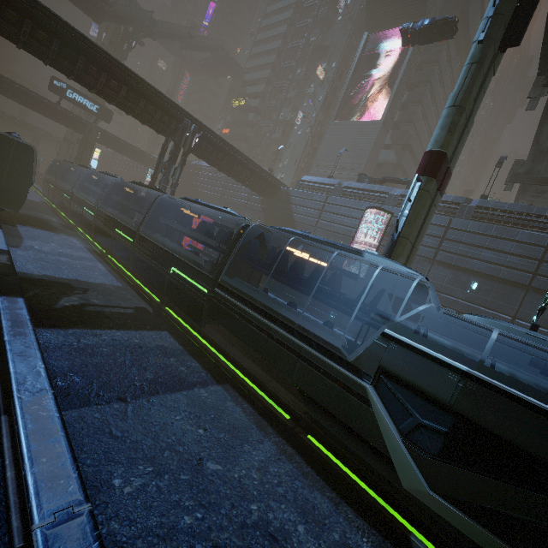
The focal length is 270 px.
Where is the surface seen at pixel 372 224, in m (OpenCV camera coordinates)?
(9.39, -4.67, 26.02)

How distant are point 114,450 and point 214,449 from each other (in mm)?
2311

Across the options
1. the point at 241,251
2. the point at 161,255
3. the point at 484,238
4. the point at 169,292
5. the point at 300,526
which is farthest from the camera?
the point at 484,238

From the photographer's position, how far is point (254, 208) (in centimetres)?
3612

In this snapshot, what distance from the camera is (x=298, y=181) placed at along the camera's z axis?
3294 centimetres

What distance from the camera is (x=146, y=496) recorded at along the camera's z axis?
524 centimetres

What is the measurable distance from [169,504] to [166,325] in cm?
882

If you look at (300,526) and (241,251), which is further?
(241,251)

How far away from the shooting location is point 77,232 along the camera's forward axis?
26.2 metres

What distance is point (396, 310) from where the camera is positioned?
2317 cm

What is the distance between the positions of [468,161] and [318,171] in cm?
6202

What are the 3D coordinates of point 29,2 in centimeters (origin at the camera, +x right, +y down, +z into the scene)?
(-1382, -1537, 1549)

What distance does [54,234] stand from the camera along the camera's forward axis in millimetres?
22141

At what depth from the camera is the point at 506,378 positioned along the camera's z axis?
17.6ft

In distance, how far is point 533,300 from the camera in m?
18.2

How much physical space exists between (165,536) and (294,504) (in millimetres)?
2958

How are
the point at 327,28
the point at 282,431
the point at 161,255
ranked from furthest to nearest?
the point at 327,28, the point at 161,255, the point at 282,431

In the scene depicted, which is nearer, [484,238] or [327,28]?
[484,238]

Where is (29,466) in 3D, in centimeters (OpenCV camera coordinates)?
(-381, 299, 427)

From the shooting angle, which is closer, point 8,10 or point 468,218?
point 8,10

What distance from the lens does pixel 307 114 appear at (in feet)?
166

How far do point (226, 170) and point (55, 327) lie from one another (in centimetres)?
2318

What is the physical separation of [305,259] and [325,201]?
22.4 metres
